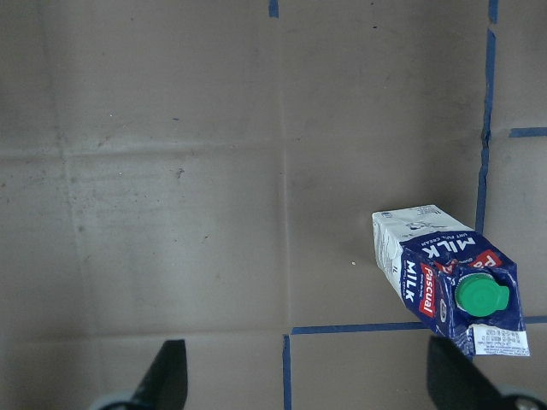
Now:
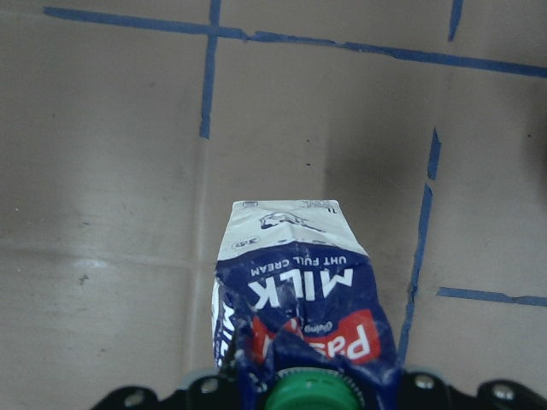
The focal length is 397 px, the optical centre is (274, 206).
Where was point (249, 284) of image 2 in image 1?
moved
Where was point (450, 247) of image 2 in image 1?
[518, 88]
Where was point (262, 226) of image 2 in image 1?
moved
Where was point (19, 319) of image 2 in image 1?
[127, 220]
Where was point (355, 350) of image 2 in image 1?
moved
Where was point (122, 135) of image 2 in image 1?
[197, 27]
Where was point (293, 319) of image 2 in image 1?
moved
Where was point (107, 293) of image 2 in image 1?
[203, 182]
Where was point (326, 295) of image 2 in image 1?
moved
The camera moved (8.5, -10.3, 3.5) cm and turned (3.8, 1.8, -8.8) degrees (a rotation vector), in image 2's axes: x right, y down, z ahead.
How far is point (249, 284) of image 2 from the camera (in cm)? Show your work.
In image 1: it moved, so can't triangulate
Depth ≈ 15.6 cm
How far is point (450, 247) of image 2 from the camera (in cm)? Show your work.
In image 1: (518, 88)
Lens distortion: small
With the camera's turn undone = (518, 88) rotated by (-3.8, -1.8, 8.8) degrees = (511, 154)
Disparity in y = 154 - 247 = -93 px
Pixels from centre = 154 - 206 = -52 px
Depth = (focal length · move down - pixels from centre · move ahead) / disparity = (397 · (-10.3) - (-52) · 3.5) / (-93) = (-4089.1 - (-182)) / (-93) = -3907.1 / (-93) = 42.0 cm
